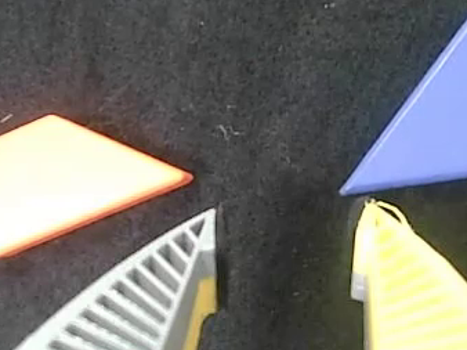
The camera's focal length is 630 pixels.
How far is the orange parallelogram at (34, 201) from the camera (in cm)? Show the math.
Physical size ≈ 2.9 cm
Edges: (8, 134), (50, 239)
Size in pixels = sqrt((50 - 8)^2 + (239 - 134)^2) = 113 px
Depth = focal length * physical size / size in pixels = 630 * 2.9 / 113 = 16.2 cm
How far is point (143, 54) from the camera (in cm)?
15.5
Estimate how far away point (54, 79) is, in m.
0.16
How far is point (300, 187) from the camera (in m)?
0.15
